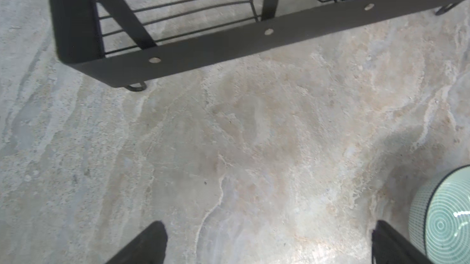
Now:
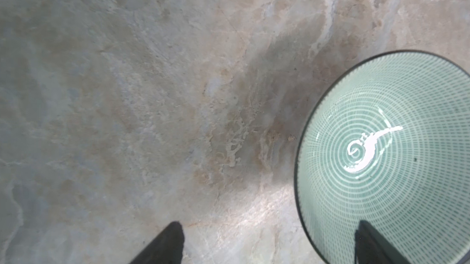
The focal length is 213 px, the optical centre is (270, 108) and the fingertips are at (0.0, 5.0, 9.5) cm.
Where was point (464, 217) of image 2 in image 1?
out of view
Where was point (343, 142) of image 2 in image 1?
[432, 215]
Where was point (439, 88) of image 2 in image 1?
out of view
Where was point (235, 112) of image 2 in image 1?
[359, 172]
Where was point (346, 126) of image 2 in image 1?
[436, 204]
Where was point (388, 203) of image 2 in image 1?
out of view
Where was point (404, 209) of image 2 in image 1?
out of view
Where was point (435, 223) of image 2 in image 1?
out of view
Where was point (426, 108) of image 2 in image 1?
out of view
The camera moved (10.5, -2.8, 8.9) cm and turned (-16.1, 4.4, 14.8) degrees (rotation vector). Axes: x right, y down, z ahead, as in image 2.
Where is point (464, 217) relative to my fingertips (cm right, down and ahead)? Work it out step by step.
Match in image 1: out of view, so can't triangulate
Estimated depth ≈ 11.7 cm
Right of the camera ≈ 10.7 cm
Down from the camera ≈ 5.6 cm
From the fingertips = (right, down, depth) - fingertips = (10.7, 5.6, 11.7) - (0.0, 5.0, 9.5) = (10.7, 0.6, 2.2) cm
If I closed now, would that point be between the fingertips? no
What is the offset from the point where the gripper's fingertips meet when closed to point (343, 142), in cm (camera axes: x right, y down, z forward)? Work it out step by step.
Match in image 1: (432, 215)
Lens distortion: small
Corrected for the turn = (432, 215) rotated by (16.1, -4.4, -14.8) degrees = (410, 108)
Shift in x = 410 - 343 = 67 px
Pixels from centre = 410 - 270 = 140 px
Depth = (focal length × move right - pixels from centre × move ahead) / shift = (213 × 10.5 - 140 × 8.9) / 67 = (2236.5 - 1246) / 67 = 990.5 / 67 = 14.8 cm
Right of the camera ≈ 5.1 cm
Down from the camera ≈ 2.2 cm
From the fingertips = (right, down, depth) - fingertips = (5.1, 2.2, 14.8) - (0.0, 5.0, 9.5) = (5.1, -2.8, 5.3) cm
If I closed now, would that point be between the fingertips? no
